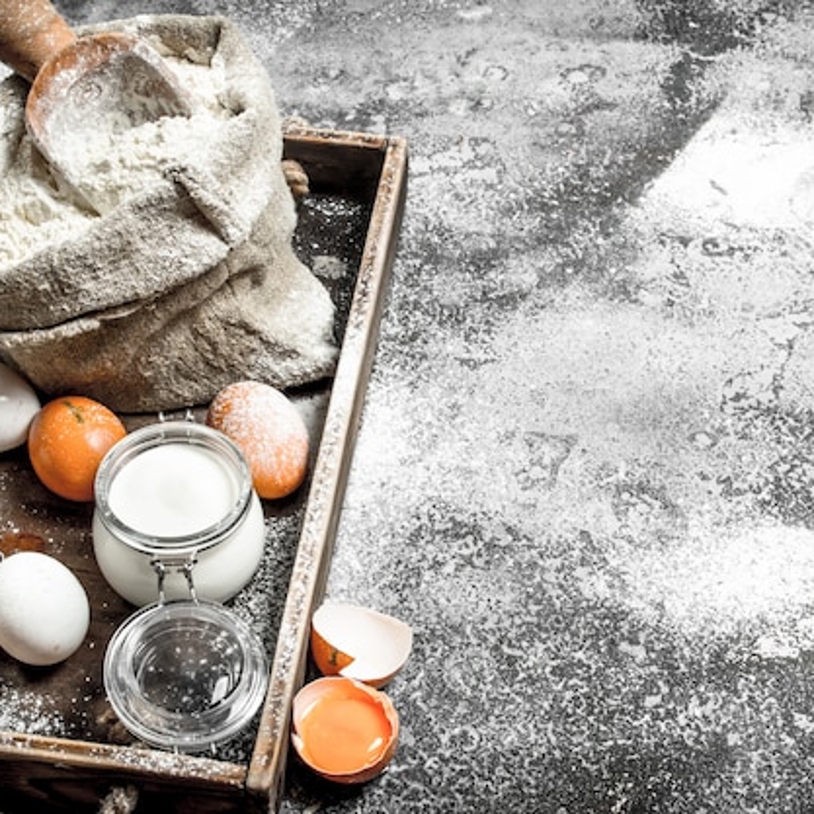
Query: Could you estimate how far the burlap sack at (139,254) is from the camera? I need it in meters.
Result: 0.911 meters
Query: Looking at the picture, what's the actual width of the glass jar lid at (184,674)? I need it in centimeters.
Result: 7.4 centimeters
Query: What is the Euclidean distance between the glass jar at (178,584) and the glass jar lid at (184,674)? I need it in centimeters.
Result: 4.1 centimeters
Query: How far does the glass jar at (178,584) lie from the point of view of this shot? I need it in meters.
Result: 0.919 meters
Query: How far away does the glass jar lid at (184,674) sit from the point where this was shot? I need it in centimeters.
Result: 91.8 centimeters
